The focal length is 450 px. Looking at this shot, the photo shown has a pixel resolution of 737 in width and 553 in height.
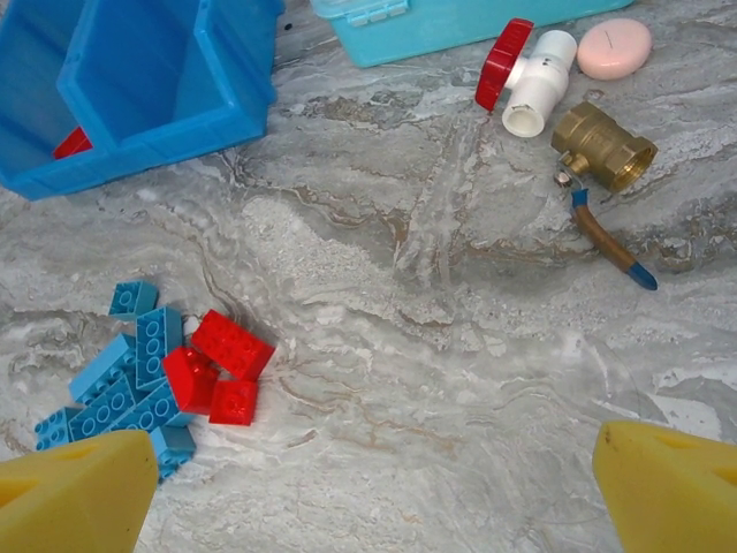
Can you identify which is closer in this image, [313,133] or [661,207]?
[661,207]

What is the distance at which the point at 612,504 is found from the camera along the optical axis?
0.089 metres

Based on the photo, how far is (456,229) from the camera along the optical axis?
1.104 ft

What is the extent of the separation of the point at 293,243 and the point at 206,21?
19.1 cm

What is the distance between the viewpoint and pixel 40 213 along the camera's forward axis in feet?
1.759

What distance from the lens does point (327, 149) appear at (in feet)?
1.352

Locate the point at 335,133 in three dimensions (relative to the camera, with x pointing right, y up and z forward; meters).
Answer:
(-0.032, 0.134, 0.417)

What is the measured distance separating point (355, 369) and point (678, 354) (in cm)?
20.1

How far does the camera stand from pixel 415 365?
12.16 inches

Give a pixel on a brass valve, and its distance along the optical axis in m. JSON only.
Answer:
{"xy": [601, 148], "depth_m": 0.286}

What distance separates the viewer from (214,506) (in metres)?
0.321

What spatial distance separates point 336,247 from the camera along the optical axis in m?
0.368

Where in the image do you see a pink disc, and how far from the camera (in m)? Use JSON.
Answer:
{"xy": [614, 48], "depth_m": 0.324}

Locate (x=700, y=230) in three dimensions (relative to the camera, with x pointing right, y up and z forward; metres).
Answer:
(0.206, 0.029, 0.277)

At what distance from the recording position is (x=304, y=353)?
342 mm

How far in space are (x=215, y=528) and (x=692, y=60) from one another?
1.565ft

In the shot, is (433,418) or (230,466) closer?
(433,418)

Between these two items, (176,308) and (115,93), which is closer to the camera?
(176,308)

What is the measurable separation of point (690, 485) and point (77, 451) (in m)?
0.102
